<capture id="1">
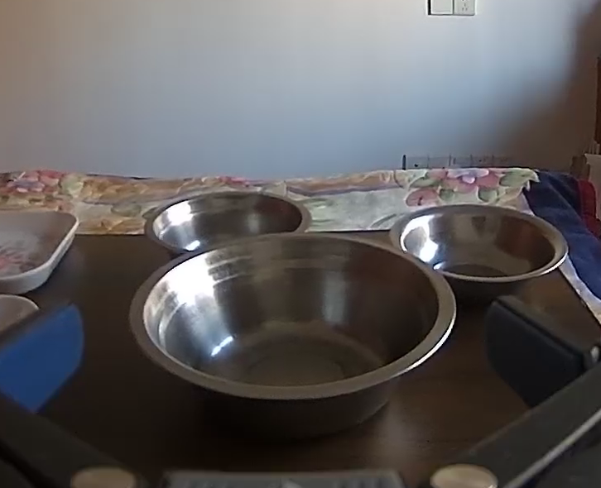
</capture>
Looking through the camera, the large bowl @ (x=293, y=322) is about 0.39 meters away.
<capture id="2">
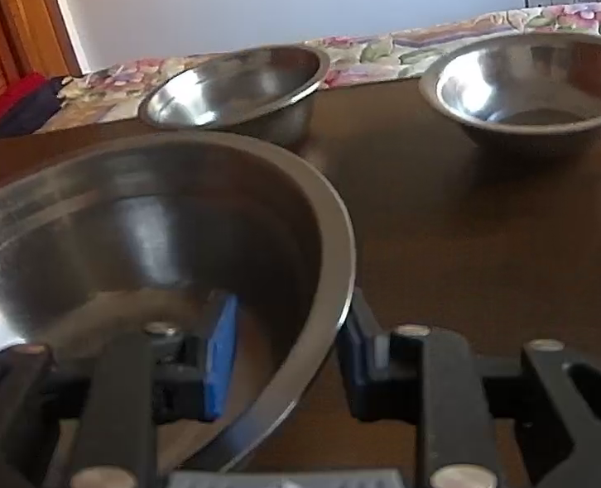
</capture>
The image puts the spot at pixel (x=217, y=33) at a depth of 2.16 meters.
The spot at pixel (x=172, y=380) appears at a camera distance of 0.09 meters.
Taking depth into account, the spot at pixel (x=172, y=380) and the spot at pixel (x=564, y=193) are 0.24 meters apart.
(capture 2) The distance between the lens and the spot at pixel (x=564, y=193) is 0.28 meters.
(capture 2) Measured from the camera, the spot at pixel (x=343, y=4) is 2.00 meters away.
